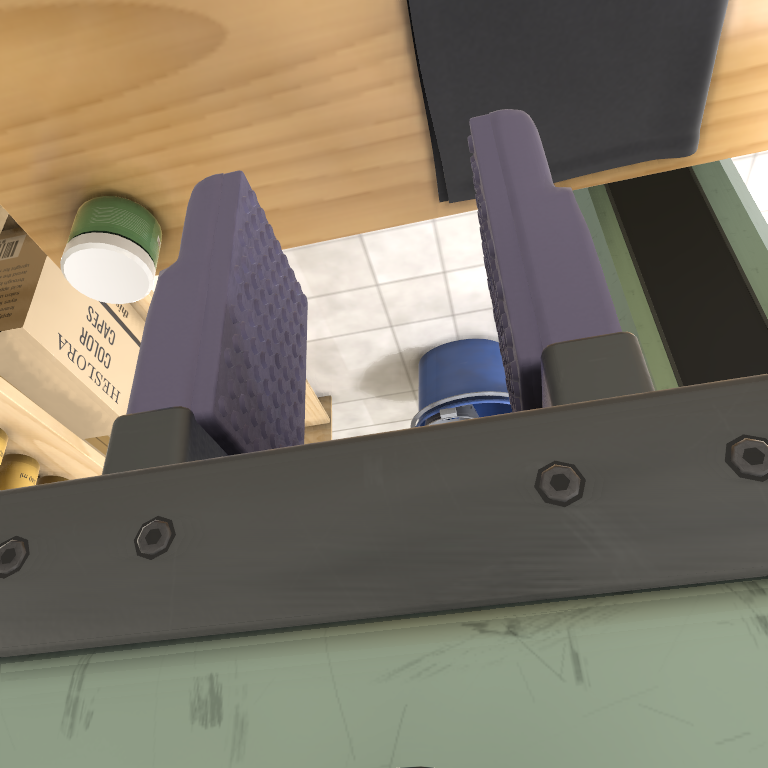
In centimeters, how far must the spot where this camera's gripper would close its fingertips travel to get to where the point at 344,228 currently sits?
44.4

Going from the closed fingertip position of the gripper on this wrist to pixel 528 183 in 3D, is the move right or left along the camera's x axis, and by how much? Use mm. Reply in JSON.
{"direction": "right", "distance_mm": 23}

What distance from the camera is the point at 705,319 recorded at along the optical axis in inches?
34.88

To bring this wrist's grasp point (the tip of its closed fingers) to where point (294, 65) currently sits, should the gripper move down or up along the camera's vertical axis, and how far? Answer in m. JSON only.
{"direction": "up", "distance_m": 0.184}

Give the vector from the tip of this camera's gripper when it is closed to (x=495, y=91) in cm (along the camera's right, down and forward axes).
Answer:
(7.9, -17.2, 32.1)

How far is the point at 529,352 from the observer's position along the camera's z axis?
0.080 meters

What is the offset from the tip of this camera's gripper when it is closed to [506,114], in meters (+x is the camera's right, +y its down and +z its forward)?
(0.022, -0.012, -0.022)

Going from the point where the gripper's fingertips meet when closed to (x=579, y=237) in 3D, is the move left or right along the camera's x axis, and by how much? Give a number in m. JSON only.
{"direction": "right", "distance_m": 0.028}

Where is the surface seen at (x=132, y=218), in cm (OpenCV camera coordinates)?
(-20.0, -13.1, 50.9)

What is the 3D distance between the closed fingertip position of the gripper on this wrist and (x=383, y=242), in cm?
167.2

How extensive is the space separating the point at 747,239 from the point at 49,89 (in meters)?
0.915

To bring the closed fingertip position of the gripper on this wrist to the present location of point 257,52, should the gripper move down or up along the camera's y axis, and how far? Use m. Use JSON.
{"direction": "up", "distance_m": 0.188}

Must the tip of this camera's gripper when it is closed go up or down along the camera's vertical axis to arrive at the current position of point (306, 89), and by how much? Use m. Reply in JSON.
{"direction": "up", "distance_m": 0.174}

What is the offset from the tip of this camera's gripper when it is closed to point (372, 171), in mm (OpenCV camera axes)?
(-8, -137, 382)

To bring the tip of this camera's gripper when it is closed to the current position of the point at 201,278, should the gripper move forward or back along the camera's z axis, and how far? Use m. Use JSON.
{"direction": "back", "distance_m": 0.027}

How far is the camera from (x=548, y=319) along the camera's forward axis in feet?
0.267

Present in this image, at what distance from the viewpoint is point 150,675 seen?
0.061 m

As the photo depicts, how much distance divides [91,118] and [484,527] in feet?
1.634

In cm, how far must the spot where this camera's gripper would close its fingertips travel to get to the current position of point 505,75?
36.9

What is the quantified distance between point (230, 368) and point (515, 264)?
0.144ft
